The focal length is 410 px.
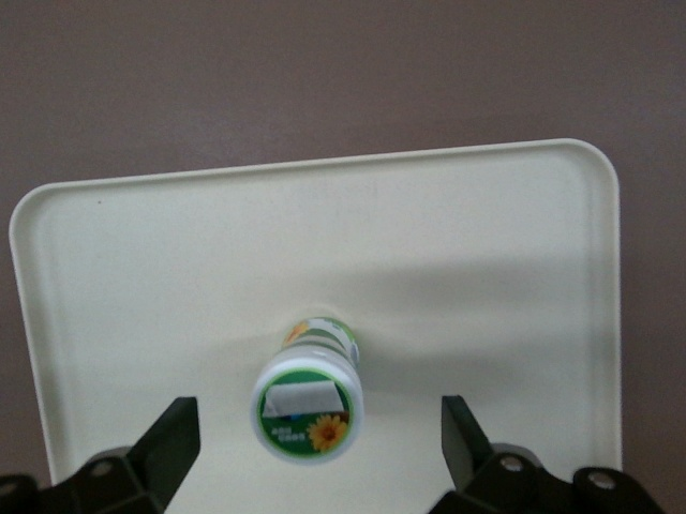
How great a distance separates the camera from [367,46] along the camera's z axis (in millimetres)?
260

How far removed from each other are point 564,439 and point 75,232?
1.184ft

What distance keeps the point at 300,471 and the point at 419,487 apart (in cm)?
8.5

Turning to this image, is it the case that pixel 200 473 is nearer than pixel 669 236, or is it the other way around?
pixel 669 236

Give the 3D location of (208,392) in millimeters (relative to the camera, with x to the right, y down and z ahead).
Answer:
(-96, 93, 284)

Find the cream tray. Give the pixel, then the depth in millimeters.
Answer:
(481, 268), 272 millimeters

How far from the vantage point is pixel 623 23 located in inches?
10.05

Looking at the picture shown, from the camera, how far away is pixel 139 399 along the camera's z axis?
11.24 inches

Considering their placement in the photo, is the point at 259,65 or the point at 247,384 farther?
the point at 247,384

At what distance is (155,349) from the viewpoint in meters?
0.281

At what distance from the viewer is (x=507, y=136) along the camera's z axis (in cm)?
26.4

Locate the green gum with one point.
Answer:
[309,399]

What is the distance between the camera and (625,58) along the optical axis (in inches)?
10.14

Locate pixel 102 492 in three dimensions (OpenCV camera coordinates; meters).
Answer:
(-0.053, 0.050, 0.088)

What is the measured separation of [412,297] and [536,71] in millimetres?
164

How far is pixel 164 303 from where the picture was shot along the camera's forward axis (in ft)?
0.912

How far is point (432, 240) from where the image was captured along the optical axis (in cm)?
27.0

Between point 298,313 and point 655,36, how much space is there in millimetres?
286
